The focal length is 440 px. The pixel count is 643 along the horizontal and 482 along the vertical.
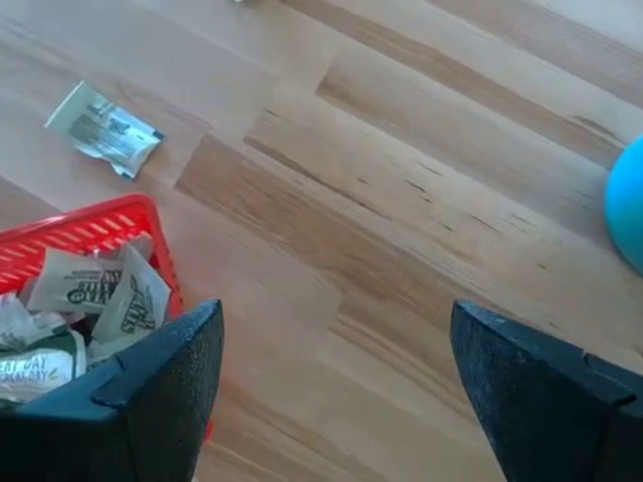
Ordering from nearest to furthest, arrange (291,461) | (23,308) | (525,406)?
(525,406) < (23,308) < (291,461)

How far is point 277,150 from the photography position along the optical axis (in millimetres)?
259

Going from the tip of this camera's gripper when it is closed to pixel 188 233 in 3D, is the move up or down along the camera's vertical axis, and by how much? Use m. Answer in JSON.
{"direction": "up", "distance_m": 0.023}

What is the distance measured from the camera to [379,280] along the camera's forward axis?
250mm

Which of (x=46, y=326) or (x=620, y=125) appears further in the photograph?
(x=620, y=125)

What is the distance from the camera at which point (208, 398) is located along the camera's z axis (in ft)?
0.303

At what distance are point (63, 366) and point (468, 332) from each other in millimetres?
185

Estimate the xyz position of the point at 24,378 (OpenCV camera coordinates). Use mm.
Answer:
(-137, 63, 192)

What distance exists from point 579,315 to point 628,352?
0.109ft

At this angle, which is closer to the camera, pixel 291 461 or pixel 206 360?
pixel 206 360

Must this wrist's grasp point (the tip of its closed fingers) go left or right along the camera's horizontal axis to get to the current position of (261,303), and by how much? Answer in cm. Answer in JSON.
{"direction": "left", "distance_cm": 4.0}

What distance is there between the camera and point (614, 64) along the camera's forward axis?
27.0 cm

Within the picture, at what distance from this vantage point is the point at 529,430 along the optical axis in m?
0.078

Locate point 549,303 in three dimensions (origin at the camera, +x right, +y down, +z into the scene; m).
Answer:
(0.128, 0.035, 0.251)

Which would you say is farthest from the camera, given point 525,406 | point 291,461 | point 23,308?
point 291,461

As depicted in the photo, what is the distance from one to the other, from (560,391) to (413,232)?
0.188m

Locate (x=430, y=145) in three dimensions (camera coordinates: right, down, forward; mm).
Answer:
(64, -57, 262)

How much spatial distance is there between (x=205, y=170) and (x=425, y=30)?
0.525ft

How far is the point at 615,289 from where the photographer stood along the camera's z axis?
0.829 feet

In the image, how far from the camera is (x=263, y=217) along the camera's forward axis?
0.253m

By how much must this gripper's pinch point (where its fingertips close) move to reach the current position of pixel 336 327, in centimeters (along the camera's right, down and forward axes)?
(0.3, 3.0, 13.7)

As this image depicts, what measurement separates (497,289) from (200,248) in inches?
6.75

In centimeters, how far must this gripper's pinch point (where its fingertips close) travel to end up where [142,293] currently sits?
12.7

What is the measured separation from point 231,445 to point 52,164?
0.195m

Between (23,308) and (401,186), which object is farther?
(401,186)

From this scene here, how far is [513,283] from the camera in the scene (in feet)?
0.827

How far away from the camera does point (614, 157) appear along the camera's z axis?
26.3 cm
